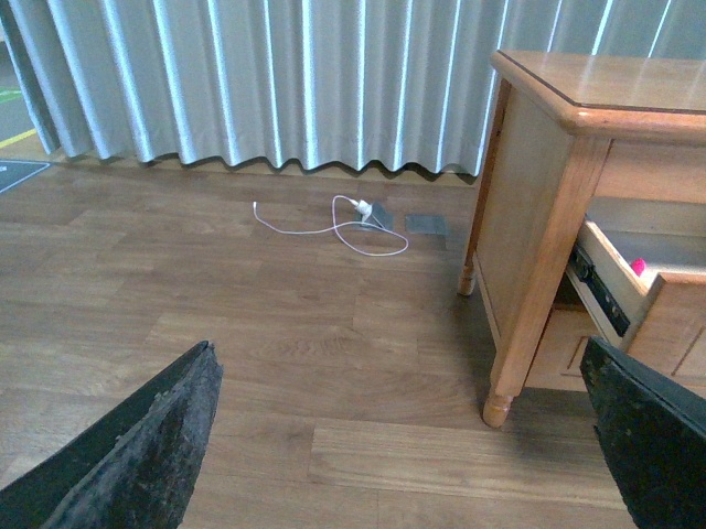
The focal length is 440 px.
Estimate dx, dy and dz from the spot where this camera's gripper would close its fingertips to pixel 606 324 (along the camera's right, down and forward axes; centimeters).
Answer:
(24.3, 3.6, 33.5)

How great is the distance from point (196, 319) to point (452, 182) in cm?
103.8

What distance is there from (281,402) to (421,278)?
481 millimetres

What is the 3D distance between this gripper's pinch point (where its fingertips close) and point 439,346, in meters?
0.808

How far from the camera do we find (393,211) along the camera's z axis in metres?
1.373

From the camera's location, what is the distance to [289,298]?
0.996 m

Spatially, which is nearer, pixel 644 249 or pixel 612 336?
pixel 612 336

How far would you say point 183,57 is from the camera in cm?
139.1

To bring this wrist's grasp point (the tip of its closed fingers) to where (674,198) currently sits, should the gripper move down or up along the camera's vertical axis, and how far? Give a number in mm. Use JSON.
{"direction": "up", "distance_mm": 94}

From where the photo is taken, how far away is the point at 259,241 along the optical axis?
119.4cm

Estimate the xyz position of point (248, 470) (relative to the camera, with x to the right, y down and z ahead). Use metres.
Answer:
(-0.154, 0.297, 0.649)

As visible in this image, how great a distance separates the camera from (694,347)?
1.217 ft

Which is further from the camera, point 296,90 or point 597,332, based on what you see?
point 296,90

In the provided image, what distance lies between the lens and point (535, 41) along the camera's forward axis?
1328mm

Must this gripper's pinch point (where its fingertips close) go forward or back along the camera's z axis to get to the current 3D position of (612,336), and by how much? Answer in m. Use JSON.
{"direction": "forward", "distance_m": 0.320}

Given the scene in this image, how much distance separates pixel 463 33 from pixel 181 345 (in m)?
1.214

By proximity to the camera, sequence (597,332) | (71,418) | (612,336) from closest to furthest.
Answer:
(612,336) → (597,332) → (71,418)

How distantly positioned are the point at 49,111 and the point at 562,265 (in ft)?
5.846

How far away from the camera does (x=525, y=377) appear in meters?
0.634

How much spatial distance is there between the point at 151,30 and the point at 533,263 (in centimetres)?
137.6

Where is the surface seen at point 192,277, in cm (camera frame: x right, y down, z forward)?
(-38.4, 1.7, 105.2)

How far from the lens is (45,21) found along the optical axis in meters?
1.350

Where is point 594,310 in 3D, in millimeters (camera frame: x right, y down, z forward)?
(254, 42, 460)

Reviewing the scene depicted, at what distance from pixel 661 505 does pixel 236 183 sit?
1.536 m

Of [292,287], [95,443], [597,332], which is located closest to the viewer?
[95,443]

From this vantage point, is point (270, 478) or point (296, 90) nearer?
point (270, 478)

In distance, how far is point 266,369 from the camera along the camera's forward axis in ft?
2.690
